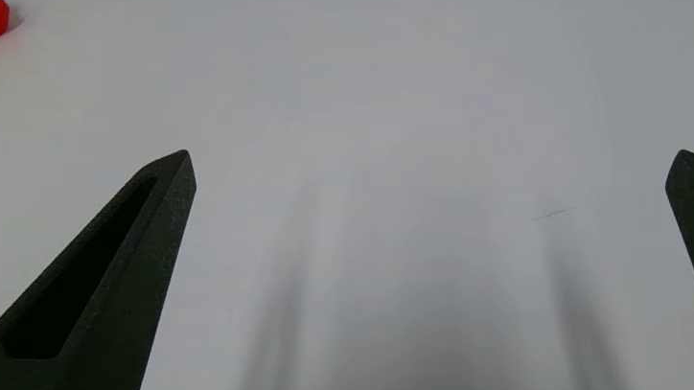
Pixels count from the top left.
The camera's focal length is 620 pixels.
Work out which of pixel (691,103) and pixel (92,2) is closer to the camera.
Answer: pixel (691,103)
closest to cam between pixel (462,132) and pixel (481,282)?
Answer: pixel (481,282)
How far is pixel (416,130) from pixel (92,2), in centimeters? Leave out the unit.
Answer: 27.4
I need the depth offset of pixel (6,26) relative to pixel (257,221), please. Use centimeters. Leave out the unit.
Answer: 13.8
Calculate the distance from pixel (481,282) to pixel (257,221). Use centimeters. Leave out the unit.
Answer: 10.4
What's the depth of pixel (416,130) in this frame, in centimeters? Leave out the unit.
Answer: 33.3
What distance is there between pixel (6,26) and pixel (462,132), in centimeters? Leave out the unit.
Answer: 31.5
